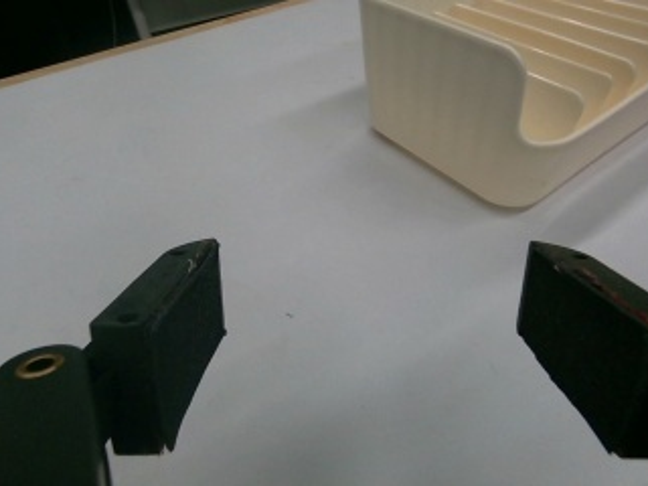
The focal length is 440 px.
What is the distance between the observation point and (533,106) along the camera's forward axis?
0.743 feet

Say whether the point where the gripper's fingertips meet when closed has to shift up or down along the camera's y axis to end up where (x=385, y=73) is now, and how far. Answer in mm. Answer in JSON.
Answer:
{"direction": "up", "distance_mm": 107}

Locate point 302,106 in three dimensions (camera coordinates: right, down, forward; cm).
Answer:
(-1.6, -10.5, 33.9)

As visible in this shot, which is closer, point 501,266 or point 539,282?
point 539,282

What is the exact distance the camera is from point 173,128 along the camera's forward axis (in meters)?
0.33

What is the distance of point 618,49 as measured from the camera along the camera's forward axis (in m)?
0.25

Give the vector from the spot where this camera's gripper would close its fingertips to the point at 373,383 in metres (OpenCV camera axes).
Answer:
(0.009, 0.050, 0.067)

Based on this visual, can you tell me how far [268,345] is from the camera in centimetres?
19.6

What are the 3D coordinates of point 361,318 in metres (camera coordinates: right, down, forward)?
(0.017, 0.035, 0.203)

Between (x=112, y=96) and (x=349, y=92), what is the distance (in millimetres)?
196

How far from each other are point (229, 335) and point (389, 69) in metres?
0.17

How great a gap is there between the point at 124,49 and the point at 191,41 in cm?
6.5

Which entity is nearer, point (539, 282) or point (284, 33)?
point (539, 282)

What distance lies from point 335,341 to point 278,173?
12.8 centimetres

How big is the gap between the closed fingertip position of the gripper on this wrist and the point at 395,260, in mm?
116

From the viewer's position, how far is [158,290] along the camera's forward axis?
7.7cm

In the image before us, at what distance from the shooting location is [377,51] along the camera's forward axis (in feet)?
0.83

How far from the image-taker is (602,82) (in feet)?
0.74

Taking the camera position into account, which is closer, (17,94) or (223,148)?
(223,148)

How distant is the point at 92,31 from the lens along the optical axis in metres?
1.48

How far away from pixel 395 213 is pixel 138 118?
0.22m

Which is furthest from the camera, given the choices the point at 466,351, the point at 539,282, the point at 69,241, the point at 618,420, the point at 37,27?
the point at 37,27

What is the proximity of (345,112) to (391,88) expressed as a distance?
75 mm

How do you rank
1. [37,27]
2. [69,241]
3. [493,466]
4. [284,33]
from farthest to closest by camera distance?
[37,27] > [284,33] > [69,241] > [493,466]

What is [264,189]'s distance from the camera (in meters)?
0.27

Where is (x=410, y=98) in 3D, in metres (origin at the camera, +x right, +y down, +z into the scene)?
(0.049, -0.083, 0.251)

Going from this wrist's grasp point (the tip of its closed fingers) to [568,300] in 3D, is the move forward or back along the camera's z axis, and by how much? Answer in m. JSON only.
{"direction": "back", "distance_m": 0.028}
